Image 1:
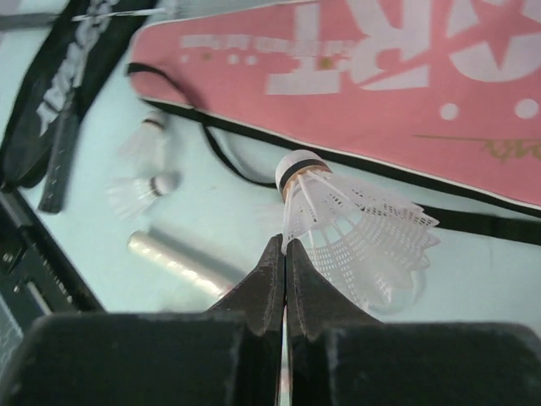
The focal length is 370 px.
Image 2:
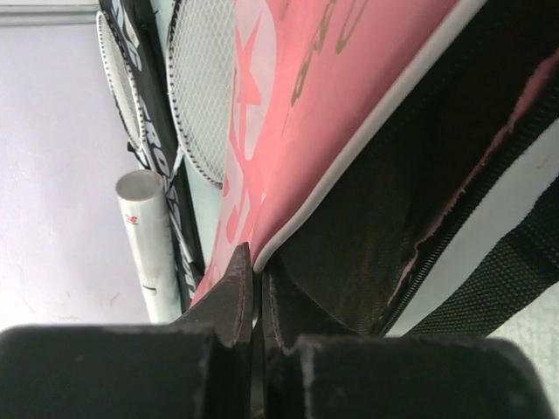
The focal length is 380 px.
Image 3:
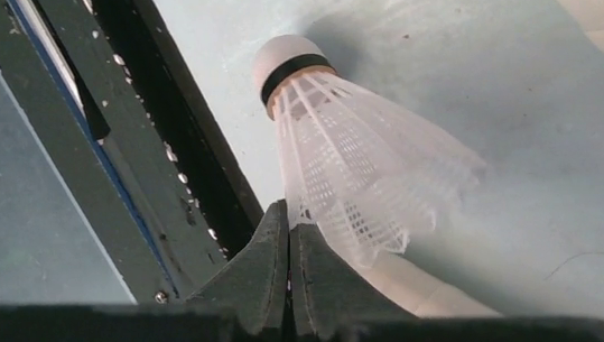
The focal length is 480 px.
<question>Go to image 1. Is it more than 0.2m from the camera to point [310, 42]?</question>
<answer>Yes</answer>
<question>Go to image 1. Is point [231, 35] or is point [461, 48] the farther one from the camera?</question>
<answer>Point [231, 35]</answer>
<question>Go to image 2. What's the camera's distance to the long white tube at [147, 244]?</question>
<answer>0.576m</answer>
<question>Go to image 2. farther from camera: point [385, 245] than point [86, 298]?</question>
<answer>No</answer>
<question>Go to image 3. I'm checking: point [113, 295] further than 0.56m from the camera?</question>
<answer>No</answer>
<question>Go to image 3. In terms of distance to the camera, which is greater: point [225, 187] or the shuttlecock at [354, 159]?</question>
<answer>Point [225, 187]</answer>
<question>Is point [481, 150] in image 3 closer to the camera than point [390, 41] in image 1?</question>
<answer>Yes</answer>
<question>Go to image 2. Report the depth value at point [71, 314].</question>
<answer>0.802m</answer>
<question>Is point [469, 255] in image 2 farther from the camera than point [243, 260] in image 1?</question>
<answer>No</answer>
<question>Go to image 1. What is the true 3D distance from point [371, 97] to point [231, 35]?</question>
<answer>0.181m</answer>
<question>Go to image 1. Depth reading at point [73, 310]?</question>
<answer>0.565m</answer>
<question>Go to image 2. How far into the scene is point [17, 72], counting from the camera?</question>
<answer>0.709m</answer>
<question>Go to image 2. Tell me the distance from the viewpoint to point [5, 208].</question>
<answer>0.719m</answer>
